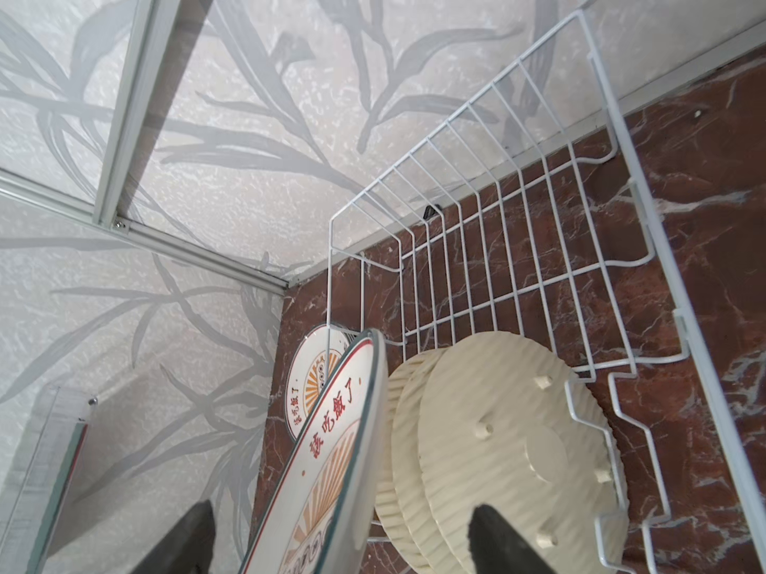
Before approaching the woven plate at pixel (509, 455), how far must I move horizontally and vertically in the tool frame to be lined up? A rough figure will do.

You'd move 11 centimeters to the right and 9 centimeters down.

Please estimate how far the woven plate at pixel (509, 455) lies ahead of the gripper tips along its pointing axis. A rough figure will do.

Around 11 centimeters forward.

